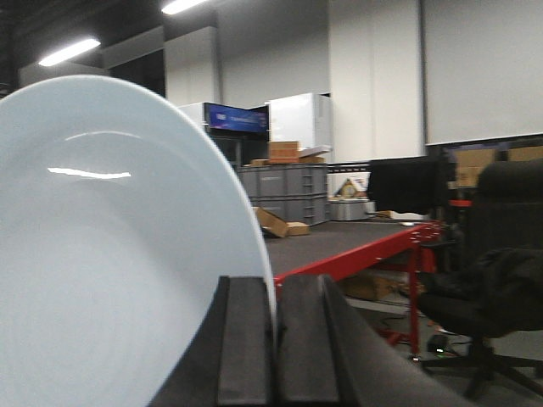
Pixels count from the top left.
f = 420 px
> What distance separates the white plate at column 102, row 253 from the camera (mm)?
~163 millimeters.
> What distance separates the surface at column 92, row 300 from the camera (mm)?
~161 millimeters.
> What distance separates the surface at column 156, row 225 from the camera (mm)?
~154 millimeters.
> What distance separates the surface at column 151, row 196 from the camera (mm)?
~156 millimeters.
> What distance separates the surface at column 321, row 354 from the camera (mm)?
~82 millimeters.
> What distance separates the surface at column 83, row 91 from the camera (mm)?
~155 millimeters.
